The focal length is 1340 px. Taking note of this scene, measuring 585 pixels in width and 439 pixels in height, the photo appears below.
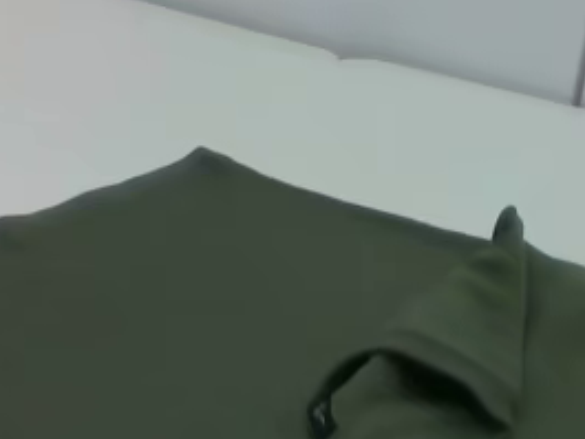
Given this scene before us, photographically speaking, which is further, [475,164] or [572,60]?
[572,60]

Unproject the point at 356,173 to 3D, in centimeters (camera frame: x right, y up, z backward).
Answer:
(3.7, 2.6, -76.9)

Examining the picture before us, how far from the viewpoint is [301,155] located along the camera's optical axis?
0.790 meters

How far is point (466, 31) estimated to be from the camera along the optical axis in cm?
100.8

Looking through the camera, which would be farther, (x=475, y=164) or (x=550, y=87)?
(x=550, y=87)

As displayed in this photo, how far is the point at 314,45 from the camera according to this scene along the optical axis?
1.076 m

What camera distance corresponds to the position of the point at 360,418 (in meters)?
0.467

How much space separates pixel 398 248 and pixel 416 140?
0.787 feet

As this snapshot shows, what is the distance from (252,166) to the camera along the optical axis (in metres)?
0.762

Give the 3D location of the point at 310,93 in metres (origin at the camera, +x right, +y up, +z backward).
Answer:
(0.012, 0.086, -0.925)

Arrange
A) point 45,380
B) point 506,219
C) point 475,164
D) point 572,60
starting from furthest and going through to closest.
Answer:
point 572,60 > point 475,164 > point 506,219 > point 45,380

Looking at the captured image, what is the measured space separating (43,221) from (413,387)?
0.720 feet

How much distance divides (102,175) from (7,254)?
0.138 m

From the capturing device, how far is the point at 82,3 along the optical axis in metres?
1.121

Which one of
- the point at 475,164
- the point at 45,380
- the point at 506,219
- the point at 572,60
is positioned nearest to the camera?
the point at 45,380

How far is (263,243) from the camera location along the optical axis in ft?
2.024

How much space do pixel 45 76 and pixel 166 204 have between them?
26.6cm

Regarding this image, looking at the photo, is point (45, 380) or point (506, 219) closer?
point (45, 380)

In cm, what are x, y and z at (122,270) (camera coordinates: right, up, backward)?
(-7.4, -2.2, -58.2)

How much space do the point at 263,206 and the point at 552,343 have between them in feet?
0.594

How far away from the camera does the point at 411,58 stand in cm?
103.6

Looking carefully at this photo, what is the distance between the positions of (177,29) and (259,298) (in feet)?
1.789

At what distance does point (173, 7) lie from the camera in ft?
3.748
